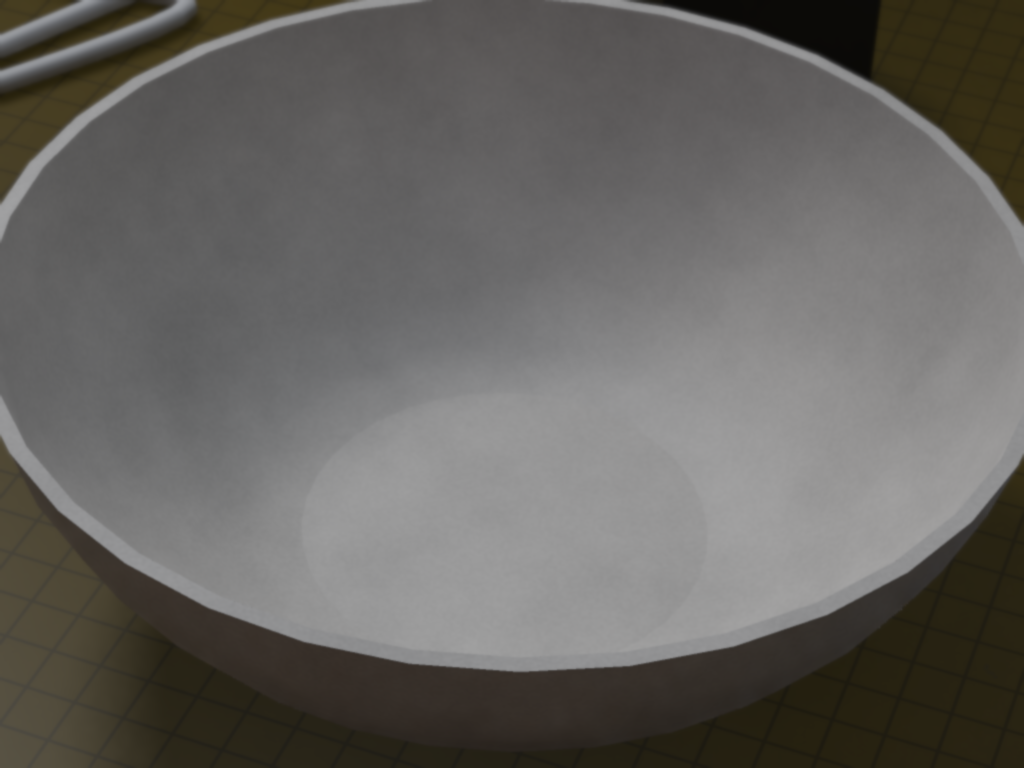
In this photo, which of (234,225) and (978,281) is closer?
(978,281)

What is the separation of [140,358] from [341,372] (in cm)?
4.6

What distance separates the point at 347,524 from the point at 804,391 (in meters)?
0.095

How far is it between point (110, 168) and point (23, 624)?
3.54 inches

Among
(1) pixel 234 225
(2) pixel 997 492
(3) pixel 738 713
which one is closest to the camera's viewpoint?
(2) pixel 997 492

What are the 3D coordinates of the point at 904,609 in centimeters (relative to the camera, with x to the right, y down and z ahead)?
(7.5, 4.3, 50.9)

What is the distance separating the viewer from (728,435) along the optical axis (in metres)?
0.536

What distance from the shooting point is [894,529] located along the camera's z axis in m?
0.489

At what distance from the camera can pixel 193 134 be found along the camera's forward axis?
535 mm

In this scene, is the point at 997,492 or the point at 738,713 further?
the point at 738,713

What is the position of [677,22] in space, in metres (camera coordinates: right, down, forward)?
(0.034, -0.074, 0.546)

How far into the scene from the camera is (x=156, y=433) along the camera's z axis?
0.514 m

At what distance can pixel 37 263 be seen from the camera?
498mm

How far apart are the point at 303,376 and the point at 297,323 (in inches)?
0.45

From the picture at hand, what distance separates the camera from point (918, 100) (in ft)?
2.100

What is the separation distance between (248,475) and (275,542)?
0.018m

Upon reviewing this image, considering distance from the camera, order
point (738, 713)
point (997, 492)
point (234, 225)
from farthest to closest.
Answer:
point (234, 225) → point (738, 713) → point (997, 492)

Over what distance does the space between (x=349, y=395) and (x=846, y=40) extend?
146mm

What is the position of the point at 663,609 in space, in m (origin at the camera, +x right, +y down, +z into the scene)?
(0.028, 0.042, 0.502)

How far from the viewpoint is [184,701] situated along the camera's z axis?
48.7 centimetres

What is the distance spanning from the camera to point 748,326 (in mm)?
545

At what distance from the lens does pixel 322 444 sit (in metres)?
0.534
